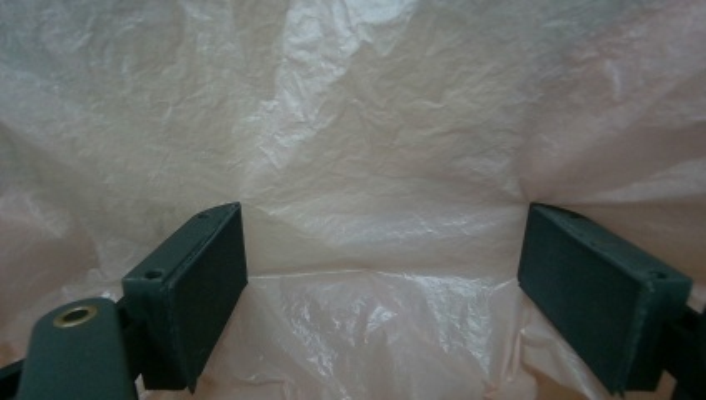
What's the distance to the spot at x=655, y=319 from the camera position? -> Approximately 64 millimeters.
